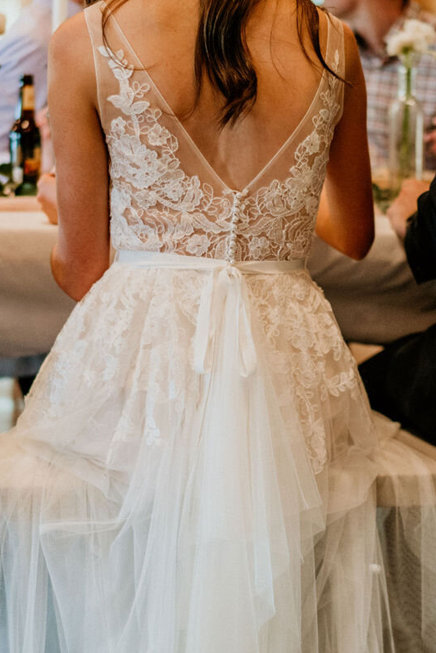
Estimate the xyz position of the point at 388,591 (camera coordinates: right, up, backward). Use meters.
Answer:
(0.27, -0.41, -1.62)

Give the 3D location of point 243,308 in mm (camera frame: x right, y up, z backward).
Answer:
(36, 24, -1453)

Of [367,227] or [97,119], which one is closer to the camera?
[97,119]

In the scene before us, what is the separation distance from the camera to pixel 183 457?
4.64 feet

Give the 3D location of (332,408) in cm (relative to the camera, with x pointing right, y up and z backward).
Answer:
(17, -12, -158)

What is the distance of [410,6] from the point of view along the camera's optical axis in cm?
383

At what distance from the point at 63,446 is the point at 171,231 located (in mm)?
354

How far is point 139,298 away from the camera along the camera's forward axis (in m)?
1.50

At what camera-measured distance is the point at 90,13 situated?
143 centimetres

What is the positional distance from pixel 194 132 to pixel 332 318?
370 mm

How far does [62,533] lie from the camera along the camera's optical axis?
143 cm

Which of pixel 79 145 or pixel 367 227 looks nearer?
pixel 79 145

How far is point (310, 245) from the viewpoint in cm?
160

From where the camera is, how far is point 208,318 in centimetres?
145

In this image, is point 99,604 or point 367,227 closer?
point 99,604

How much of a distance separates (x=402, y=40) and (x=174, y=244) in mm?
1062

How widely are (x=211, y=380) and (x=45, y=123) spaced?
4.89 ft

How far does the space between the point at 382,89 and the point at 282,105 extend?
241 cm

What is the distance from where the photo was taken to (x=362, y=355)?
3.24 m

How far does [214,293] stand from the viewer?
4.80 feet

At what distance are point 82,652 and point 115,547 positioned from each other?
149 mm
